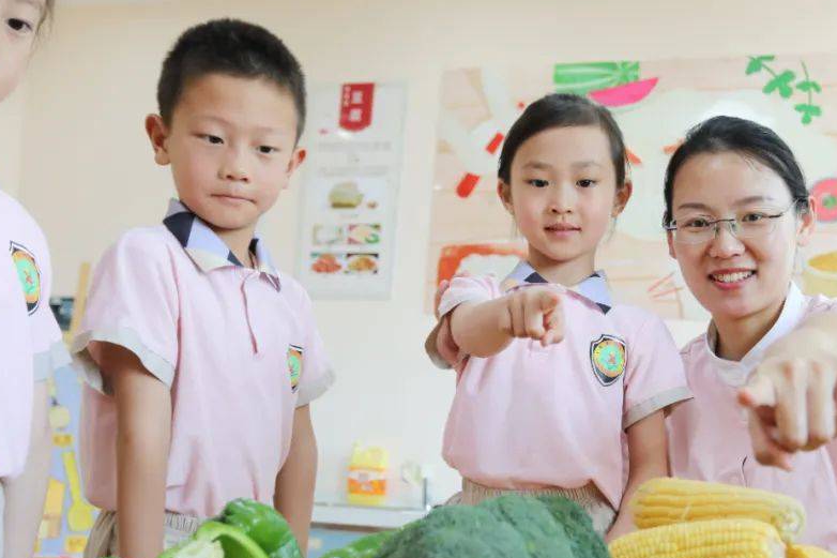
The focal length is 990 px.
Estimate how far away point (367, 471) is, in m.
3.97
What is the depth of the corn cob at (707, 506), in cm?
112.6
